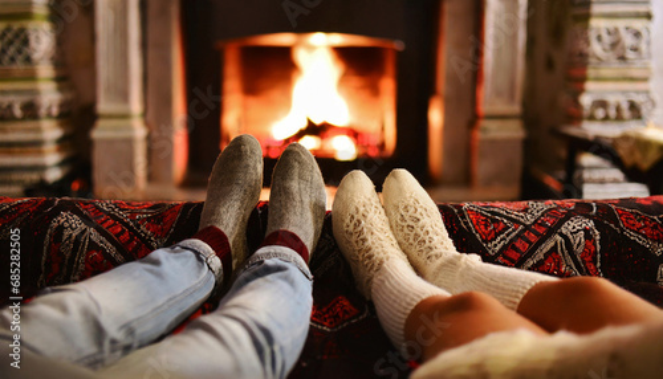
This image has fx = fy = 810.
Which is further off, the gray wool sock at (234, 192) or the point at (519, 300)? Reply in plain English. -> Of the two, the gray wool sock at (234, 192) and the point at (519, 300), the farther is the gray wool sock at (234, 192).
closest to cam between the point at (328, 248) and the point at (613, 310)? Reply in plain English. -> Of the point at (328, 248) and the point at (613, 310), the shallower in depth is the point at (613, 310).
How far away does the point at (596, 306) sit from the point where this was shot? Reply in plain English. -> The depth of the point at (596, 306) is 97.7 cm.
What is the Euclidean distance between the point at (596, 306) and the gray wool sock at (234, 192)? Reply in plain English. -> The vector from the point at (596, 306) to the gray wool sock at (234, 192) has a length of 61.7 cm.
